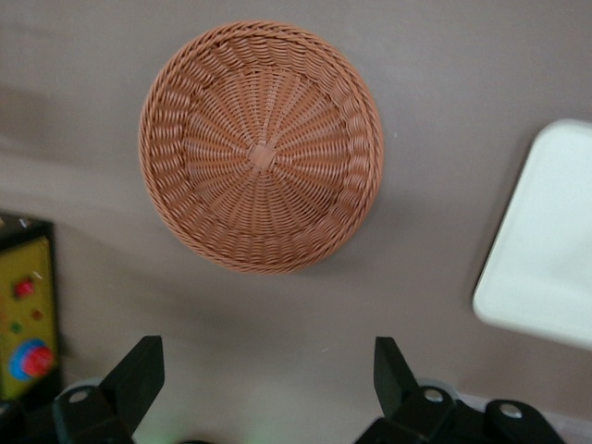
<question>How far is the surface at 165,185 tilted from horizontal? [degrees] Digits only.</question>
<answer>65</answer>
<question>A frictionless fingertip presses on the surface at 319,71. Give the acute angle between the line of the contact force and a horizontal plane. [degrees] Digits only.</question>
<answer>35</answer>
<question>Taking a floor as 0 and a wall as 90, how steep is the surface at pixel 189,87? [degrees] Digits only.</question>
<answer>53</answer>
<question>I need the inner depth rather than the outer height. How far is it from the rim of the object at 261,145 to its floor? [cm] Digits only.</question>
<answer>4.7</answer>
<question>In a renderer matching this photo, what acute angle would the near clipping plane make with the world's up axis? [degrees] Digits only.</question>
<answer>73</answer>
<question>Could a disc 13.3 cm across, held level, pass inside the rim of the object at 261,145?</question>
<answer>yep</answer>
